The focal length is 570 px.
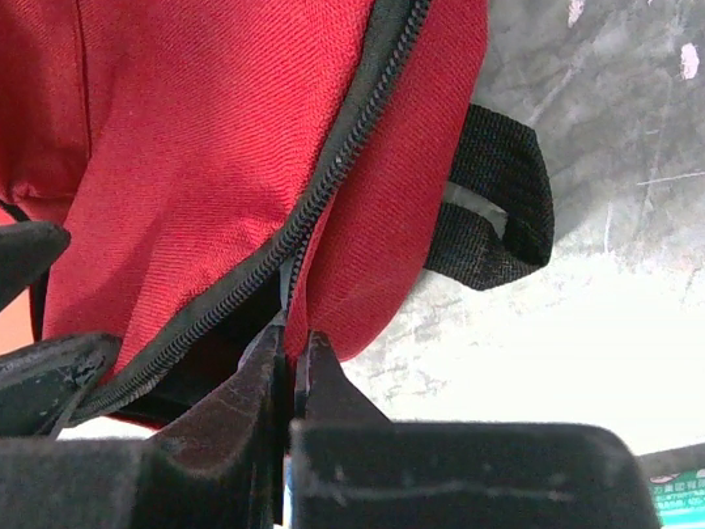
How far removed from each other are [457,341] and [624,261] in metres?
0.065

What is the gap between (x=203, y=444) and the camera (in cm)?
7.3

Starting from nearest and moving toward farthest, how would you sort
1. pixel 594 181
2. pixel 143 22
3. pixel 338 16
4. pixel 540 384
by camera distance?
pixel 338 16 → pixel 594 181 → pixel 540 384 → pixel 143 22

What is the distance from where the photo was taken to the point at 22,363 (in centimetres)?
14.8

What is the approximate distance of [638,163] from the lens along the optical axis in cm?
15.6

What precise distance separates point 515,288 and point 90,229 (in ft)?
0.553

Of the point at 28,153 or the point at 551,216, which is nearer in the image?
the point at 551,216

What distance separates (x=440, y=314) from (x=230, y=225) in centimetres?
9.5

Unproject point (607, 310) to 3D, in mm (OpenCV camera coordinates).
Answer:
(75, 14, 172)

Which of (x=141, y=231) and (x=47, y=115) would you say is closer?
(x=141, y=231)

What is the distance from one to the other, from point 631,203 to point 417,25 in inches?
3.30

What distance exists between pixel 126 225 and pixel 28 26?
10.0 cm

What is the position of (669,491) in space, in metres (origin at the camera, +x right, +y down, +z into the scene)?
(0.088, 0.063, 0.161)

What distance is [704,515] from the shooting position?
15.3 cm

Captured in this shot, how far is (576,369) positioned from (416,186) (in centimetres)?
8.4

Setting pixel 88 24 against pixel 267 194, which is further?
pixel 88 24

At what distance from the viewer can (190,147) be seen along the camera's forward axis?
0.584 ft

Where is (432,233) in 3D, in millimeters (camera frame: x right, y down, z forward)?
(23, -9, 169)

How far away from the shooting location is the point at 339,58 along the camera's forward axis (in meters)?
0.121

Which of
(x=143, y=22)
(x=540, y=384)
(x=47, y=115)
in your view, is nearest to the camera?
(x=540, y=384)

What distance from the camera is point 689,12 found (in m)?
0.141

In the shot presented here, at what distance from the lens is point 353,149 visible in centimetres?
12.1

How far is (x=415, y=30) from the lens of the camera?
0.376 feet
